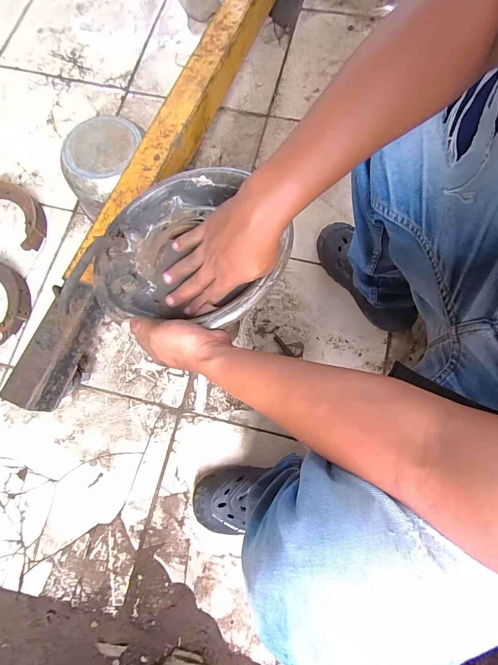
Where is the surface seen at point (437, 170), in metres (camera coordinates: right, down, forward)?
(0.198, -0.165, 0.334)

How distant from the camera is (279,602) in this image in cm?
16.5

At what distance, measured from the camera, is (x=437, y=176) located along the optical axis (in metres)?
0.335

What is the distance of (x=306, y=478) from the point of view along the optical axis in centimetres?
21.8

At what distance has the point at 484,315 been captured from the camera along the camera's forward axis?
327mm

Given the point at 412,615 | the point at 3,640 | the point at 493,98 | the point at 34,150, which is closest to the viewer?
the point at 412,615

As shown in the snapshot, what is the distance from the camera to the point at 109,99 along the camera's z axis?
90.3 cm

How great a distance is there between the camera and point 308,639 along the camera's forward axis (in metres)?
0.151

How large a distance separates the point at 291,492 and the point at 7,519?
0.671m

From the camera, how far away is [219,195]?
0.480 meters

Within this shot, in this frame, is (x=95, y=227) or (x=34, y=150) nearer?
(x=95, y=227)

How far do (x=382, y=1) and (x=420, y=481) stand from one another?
135.0cm

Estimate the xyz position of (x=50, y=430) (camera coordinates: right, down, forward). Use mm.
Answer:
(-413, 211, 642)

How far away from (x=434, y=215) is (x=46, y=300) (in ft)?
2.509

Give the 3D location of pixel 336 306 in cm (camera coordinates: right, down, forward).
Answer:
(20.3, -5.4, 71.4)

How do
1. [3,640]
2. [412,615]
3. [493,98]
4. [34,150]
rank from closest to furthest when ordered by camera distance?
[412,615] < [493,98] < [3,640] < [34,150]

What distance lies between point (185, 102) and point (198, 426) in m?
0.671

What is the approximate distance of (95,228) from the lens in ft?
1.936

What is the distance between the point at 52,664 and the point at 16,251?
0.843 meters

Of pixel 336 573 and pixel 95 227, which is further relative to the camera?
pixel 95 227

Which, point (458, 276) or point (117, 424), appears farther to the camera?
point (117, 424)

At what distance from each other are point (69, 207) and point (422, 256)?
2.629 ft

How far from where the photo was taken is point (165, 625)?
0.534m
